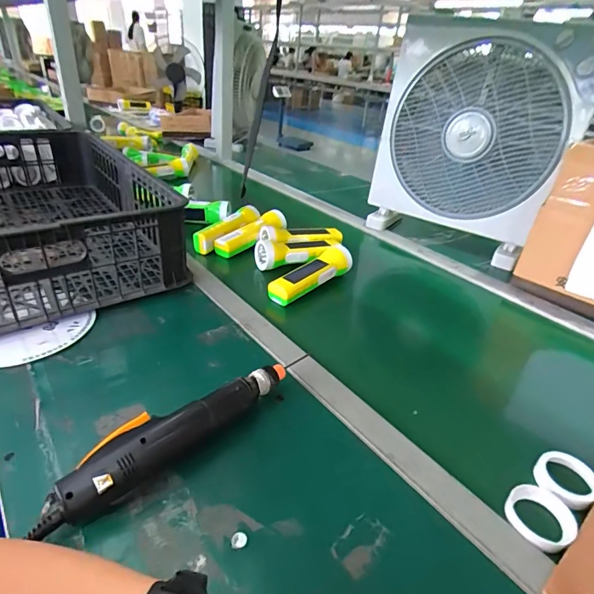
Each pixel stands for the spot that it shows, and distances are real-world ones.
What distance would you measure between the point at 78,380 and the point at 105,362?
1.44 inches

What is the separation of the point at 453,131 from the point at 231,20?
93.1cm

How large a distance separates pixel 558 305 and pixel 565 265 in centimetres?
7.3

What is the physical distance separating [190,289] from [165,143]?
3.762 feet

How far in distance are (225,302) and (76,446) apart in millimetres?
292

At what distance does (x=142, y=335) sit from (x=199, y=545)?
29.5 cm

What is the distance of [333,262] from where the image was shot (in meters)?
0.710

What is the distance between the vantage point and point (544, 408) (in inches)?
29.57

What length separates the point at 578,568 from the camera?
32.2 cm

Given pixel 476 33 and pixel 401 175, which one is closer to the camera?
pixel 476 33

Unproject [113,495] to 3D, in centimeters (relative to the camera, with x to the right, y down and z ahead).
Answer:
(-15.1, 16.4, 33.3)

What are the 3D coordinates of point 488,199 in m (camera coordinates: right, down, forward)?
(0.406, -0.206, 0.855)

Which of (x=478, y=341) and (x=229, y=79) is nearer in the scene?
(x=478, y=341)

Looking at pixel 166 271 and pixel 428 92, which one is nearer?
pixel 166 271

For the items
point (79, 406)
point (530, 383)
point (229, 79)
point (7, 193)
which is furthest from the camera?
point (229, 79)

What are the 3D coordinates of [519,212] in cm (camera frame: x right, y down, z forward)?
(45.4, -17.2, 82.3)

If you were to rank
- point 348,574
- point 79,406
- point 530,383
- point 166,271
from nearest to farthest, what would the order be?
point 348,574, point 79,406, point 166,271, point 530,383

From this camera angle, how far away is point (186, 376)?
48.6 centimetres

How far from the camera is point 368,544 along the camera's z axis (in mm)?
334

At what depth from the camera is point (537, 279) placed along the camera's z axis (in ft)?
2.350

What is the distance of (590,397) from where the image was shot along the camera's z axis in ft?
2.249

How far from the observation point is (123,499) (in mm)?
341

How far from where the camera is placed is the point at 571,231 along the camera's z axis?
659mm
